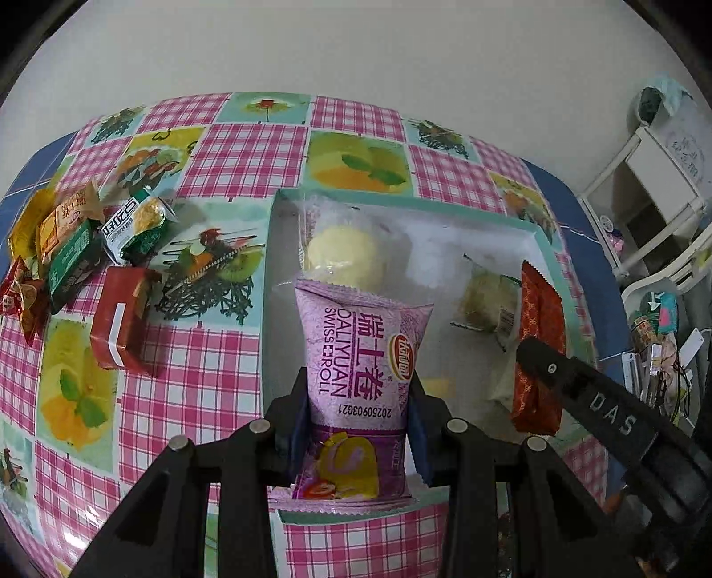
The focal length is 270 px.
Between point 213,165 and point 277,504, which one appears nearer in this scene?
point 277,504

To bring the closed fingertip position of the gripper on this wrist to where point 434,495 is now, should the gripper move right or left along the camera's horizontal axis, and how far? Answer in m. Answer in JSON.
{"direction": "right", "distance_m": 0.051}

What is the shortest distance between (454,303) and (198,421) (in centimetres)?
21.5

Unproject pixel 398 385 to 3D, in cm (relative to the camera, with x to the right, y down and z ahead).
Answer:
(1.6, 3.0, 9.6)

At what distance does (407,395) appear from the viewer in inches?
3.83

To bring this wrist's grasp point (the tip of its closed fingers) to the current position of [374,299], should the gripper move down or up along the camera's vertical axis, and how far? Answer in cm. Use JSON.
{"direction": "up", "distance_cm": 3.7}

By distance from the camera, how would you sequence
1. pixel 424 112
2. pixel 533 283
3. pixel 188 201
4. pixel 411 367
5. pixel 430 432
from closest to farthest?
pixel 430 432
pixel 411 367
pixel 533 283
pixel 188 201
pixel 424 112

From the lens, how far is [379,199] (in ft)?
0.72

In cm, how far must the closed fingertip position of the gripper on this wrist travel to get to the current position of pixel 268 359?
6.6

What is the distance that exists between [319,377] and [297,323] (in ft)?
0.32

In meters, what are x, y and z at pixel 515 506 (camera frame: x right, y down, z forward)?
(0.045, 0.056, 0.050)

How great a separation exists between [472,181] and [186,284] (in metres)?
0.33

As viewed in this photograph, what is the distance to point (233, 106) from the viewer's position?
0.26m

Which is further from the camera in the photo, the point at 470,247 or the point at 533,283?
the point at 470,247

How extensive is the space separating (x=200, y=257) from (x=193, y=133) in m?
0.19

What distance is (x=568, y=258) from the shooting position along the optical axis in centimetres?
30.3

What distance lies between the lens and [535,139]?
1.151 feet

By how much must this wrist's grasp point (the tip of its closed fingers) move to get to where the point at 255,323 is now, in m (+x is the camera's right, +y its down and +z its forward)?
(-0.068, -0.021, 0.052)

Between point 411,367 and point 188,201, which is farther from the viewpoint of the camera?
point 188,201

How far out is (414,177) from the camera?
0.27m

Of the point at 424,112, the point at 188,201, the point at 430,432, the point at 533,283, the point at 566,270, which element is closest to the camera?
the point at 430,432

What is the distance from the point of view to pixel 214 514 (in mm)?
122

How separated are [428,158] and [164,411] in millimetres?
367

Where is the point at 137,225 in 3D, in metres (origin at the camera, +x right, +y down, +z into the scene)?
(-0.175, -0.064, 0.163)

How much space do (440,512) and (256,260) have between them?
0.784ft

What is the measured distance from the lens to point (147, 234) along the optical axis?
16.8 centimetres

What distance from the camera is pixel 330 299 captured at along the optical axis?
11.0 cm
